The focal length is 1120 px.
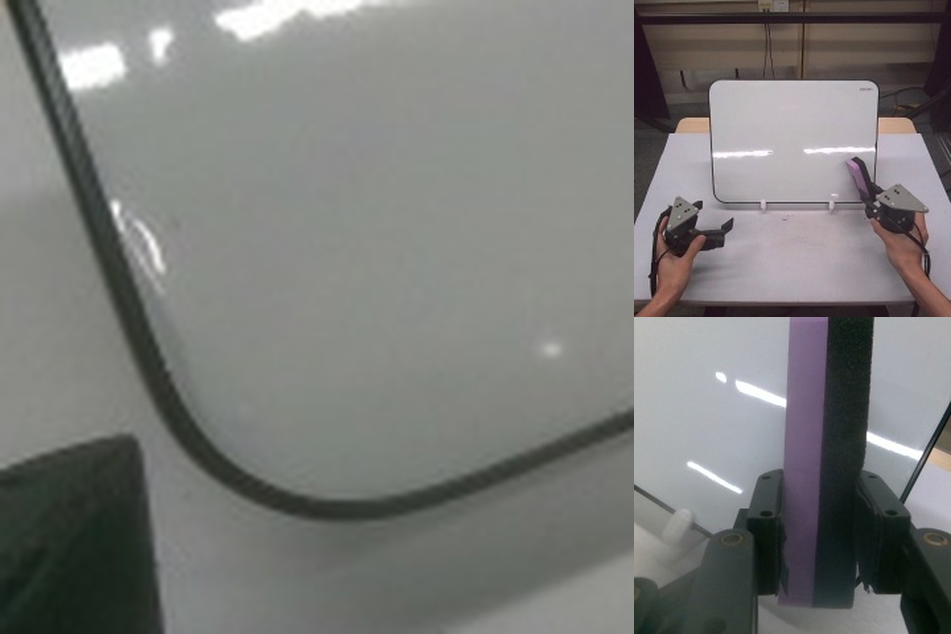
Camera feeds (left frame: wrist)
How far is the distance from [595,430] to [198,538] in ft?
0.238

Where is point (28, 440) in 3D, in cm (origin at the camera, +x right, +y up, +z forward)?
(-5.3, -2.4, 22.6)

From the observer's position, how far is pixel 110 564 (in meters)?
0.086

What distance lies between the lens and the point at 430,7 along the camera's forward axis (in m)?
0.175

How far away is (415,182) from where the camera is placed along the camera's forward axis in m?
0.173

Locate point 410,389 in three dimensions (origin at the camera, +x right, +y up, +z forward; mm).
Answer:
(14, -11, 171)

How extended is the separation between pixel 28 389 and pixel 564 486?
0.109 m

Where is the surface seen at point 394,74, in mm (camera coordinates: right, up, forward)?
(12, 36, 174)

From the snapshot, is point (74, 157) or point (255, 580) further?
point (255, 580)

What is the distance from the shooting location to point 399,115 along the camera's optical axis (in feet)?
0.569

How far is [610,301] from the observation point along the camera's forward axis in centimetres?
17.8

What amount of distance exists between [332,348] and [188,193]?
0.098 feet

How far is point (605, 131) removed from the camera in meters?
0.179

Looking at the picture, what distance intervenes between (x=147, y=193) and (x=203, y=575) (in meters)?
0.068

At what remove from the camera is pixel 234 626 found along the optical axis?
0.611 feet

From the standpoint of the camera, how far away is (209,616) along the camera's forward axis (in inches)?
7.43

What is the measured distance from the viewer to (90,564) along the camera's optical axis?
8.4 centimetres
